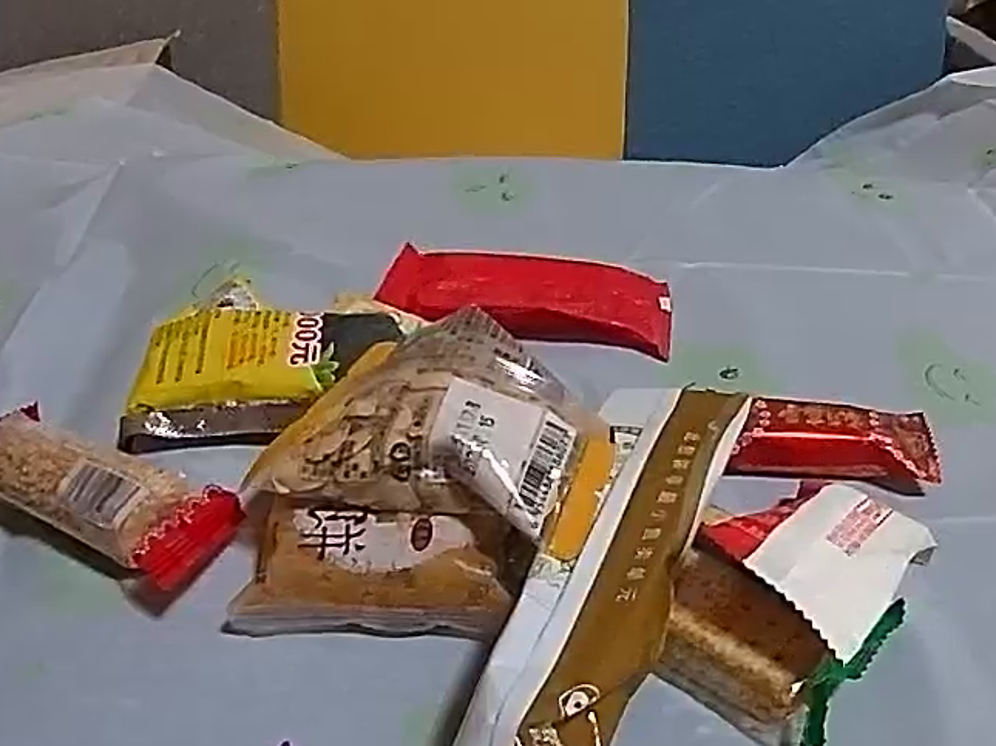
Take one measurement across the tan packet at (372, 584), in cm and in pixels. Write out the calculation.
Physical size ≈ 3.4 cm
Opposite edges: (371, 635), (375, 501)
Apparent size = √((375 - 371)² + (635 - 501)²) = 134 px
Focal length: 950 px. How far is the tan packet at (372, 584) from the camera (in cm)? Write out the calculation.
Distance from the camera = focal length · physical size / apparent size = 950 · 3.4 / 134 = 24.1 cm
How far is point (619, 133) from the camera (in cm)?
96.9
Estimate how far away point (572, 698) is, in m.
0.200
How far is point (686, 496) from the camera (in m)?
0.242
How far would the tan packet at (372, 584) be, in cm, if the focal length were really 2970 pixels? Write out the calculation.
Distance from the camera = focal length · physical size / apparent size = 2970 · 3.4 / 134 = 75.4 cm
